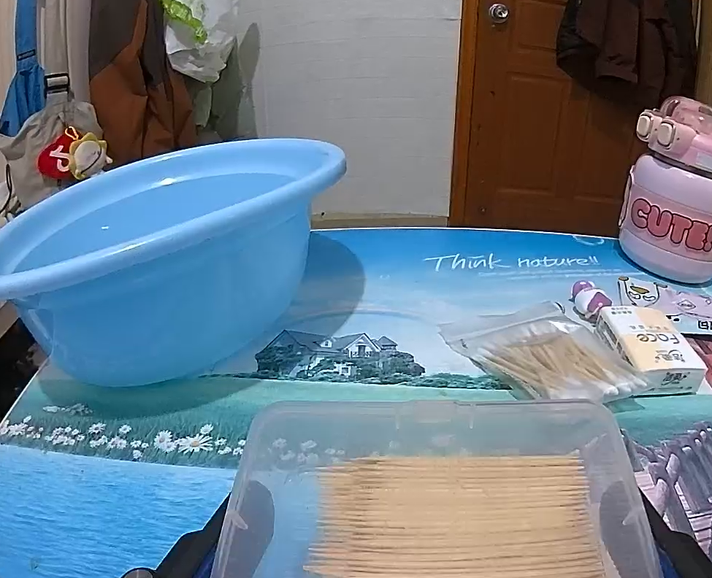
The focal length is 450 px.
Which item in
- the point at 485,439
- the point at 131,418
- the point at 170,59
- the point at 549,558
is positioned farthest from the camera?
the point at 170,59

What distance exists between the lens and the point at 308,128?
1.608m

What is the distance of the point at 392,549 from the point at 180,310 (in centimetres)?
13.8

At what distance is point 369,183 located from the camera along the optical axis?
1693 mm

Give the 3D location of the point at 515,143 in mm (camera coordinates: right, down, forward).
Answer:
(564, -556, 1527)

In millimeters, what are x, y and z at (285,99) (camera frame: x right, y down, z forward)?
(-282, -705, 1557)

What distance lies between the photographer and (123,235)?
1.104ft

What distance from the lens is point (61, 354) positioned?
17.6cm

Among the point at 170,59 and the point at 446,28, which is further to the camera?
the point at 446,28

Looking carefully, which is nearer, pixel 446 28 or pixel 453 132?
pixel 446 28

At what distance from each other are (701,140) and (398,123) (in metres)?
1.391

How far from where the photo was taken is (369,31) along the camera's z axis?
140.4 cm

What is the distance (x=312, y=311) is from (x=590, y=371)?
173 millimetres

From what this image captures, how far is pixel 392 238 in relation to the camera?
0.397 meters

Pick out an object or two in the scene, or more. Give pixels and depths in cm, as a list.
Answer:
- blue basin [153, 255]: 15.1 cm

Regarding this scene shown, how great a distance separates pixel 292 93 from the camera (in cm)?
154.4

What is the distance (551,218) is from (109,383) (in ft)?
5.665

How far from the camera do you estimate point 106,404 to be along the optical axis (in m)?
0.222
